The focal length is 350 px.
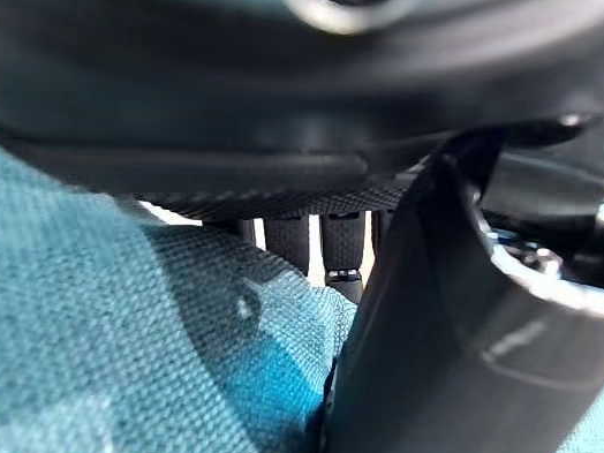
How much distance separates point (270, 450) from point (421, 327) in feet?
0.14

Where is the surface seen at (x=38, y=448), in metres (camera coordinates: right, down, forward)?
(-0.049, 0.041, 0.065)

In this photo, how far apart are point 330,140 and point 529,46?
0.03m

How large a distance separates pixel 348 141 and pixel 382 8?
0.02 m

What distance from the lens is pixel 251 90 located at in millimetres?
55

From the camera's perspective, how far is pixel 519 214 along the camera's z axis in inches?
2.44

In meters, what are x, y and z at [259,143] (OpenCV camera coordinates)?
(-0.007, -0.015, 0.063)

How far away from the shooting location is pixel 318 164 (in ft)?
0.22

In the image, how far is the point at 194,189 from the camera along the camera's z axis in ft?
0.25

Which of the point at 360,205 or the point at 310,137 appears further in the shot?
the point at 360,205

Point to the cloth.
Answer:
(102, 357)

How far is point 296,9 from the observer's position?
0.05 m

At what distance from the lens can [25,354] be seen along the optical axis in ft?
0.25

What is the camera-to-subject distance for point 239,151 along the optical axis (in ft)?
0.21

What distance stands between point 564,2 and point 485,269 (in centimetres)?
3.7

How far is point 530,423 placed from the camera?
65 millimetres

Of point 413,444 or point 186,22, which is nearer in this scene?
point 186,22
